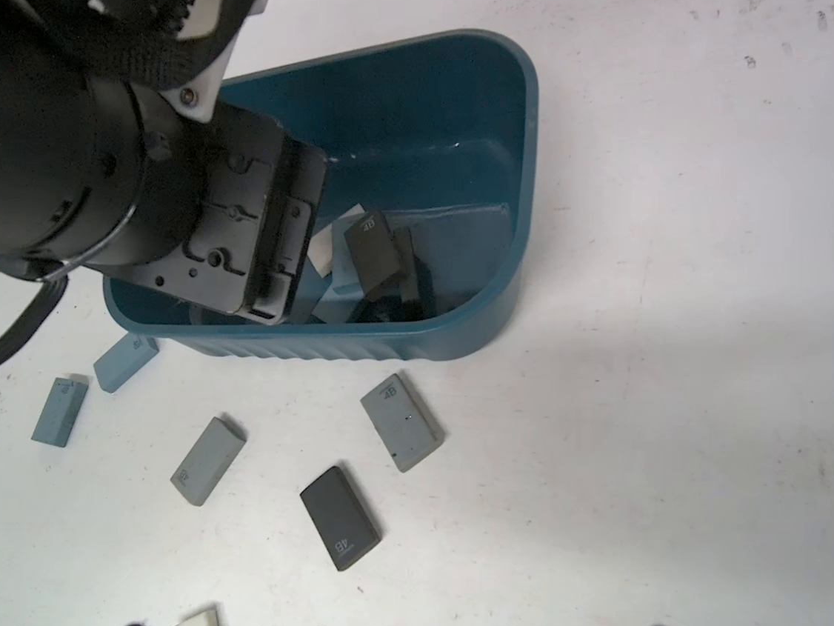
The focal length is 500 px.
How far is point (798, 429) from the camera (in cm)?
21.4
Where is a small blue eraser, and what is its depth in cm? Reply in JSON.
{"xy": [67, 390], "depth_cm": 35.8}
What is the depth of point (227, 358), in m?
0.330
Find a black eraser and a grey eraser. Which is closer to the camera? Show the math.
Black eraser: pixel (329, 498), depth ≈ 26.4 cm
Grey eraser: pixel (215, 450), depth ≈ 29.9 cm
Comparison: 26.4 < 29.9
Closer: black eraser
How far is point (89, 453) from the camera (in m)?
0.343
